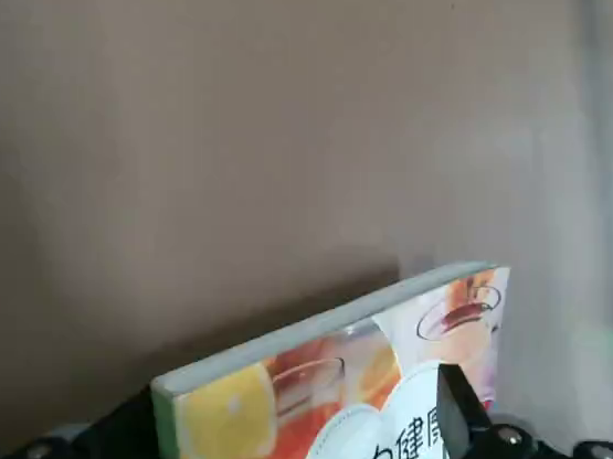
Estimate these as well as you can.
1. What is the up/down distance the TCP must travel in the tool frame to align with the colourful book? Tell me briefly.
The colourful book is 0.4 cm down.
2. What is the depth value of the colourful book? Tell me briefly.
The camera is 14.0 cm from the colourful book.
